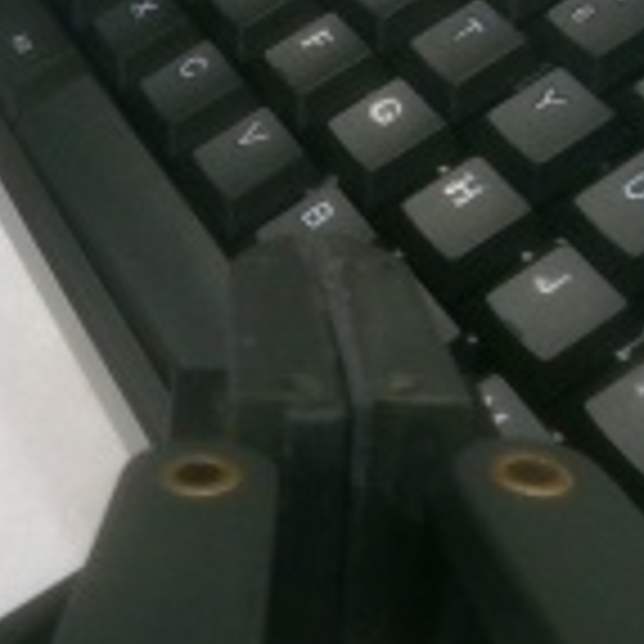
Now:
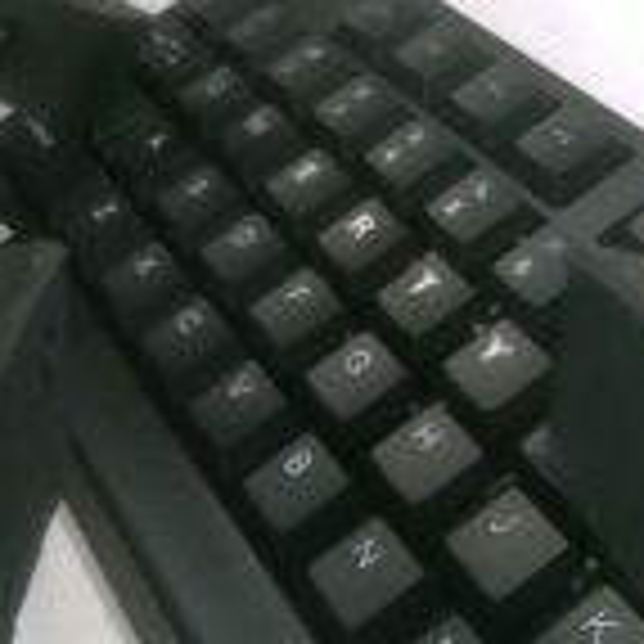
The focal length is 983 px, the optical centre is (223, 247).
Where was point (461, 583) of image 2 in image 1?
[501, 341]
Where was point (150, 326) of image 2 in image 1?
[148, 72]
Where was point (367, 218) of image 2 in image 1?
out of view
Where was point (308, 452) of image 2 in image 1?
[329, 204]
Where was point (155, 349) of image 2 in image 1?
[153, 94]
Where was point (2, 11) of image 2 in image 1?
moved
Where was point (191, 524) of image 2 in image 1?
[192, 279]
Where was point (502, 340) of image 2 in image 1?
[555, 90]
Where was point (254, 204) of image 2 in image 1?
out of view
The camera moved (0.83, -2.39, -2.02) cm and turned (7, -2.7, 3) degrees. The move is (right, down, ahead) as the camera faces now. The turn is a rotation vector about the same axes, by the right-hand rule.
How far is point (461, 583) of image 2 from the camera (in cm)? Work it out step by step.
Same point in image 1: (501, 341)
Lens distortion: small
With the camera's turn undone = (501, 341) rotated by (-7, 2.7, -3) degrees = (565, 450)
Disparity in y = 450 - 583 = -133 px
Pixels from centre = 450 - 247 = 203 px
Depth = (focal length * move down - pixels from centre * move ahead) / disparity = (983 * (-2.39) - 203 * (-2.02)) / (-133) = (-2349.37 - (-410.06)) / (-133) = -1939.31 / (-133) = 14.6 cm
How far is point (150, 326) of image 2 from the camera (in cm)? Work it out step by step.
Same point in image 1: (148, 72)
Lens distortion: small
With the camera's turn undone = (148, 72) rotated by (-7, 2.7, -3) degrees = (189, 197)
Disparity in y = 197 - 326 = -129 px
Pixels from centre = 197 - 247 = -50 px
Depth = (focal length * move down - pixels from centre * move ahead) / disparity = (983 * (-2.39) - (-50) * (-2.02)) / (-129) = (-2349.37 - 101) / (-129) = -2450.37 / (-129) = 19.0 cm
